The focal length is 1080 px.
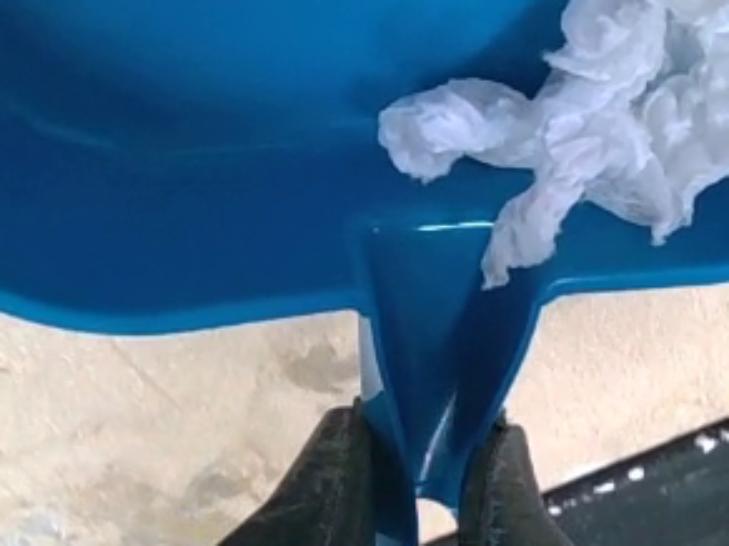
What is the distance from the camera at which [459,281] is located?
0.402ft

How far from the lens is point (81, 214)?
11.9cm

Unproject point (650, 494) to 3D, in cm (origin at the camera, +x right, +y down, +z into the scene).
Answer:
(6.4, 5.0, 23.6)

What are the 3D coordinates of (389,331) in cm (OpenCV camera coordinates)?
(0.3, 0.7, 12.3)

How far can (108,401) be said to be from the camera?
0.215 m

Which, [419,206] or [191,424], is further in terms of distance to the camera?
[191,424]

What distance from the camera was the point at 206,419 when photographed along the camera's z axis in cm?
21.9

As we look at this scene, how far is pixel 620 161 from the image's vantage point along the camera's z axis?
113mm

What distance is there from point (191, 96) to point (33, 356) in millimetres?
93

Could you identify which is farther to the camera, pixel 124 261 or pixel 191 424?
pixel 191 424

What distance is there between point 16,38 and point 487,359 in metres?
0.062

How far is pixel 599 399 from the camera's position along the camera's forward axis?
0.211 meters

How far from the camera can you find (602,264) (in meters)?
0.117

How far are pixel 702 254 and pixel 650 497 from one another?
0.136 metres

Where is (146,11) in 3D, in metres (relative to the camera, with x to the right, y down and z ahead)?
(-0.023, -0.029, 0.120)

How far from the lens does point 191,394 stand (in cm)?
21.2

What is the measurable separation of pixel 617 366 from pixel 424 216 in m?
0.093

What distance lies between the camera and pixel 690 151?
0.364 ft

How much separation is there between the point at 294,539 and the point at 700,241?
5.4 centimetres

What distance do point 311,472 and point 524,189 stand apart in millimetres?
39
